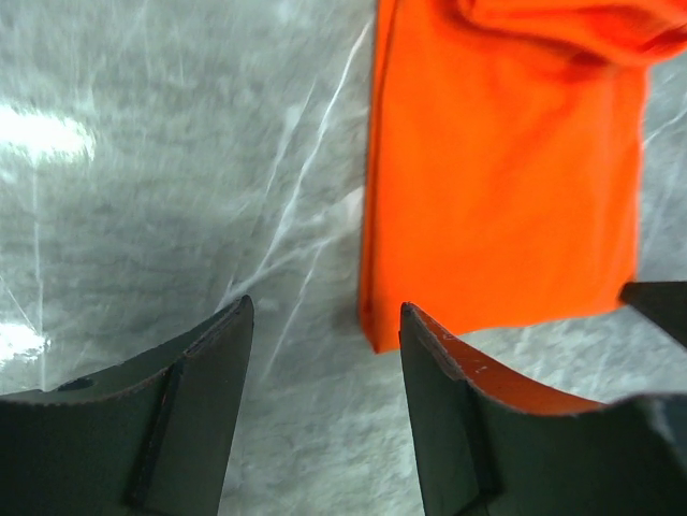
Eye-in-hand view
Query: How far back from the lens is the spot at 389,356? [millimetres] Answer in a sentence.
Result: Seen from the camera, the spot at 389,356 lies at a depth of 202 mm.
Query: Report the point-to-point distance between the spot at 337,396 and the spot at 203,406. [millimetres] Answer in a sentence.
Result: The straight-line distance between the spot at 337,396 and the spot at 203,406 is 97 mm.
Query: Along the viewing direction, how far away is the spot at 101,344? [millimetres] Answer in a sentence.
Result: The picture puts the spot at 101,344 at a depth of 135 mm.
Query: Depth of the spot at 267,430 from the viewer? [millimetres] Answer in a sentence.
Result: The z-distance from the camera to the spot at 267,430 is 171 mm.
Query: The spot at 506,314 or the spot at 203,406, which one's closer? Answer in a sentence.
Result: Of the spot at 203,406 and the spot at 506,314, the lower depth value goes to the spot at 203,406.
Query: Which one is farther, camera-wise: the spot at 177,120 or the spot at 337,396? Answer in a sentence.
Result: Seen from the camera, of the spot at 177,120 and the spot at 337,396 the further one is the spot at 337,396.
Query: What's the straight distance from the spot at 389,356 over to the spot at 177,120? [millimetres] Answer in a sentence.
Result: As the crow flies, the spot at 389,356 to the spot at 177,120 is 136 mm.
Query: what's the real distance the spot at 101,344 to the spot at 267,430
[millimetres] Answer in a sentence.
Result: A straight line from the spot at 101,344 to the spot at 267,430 would be 73 mm long.
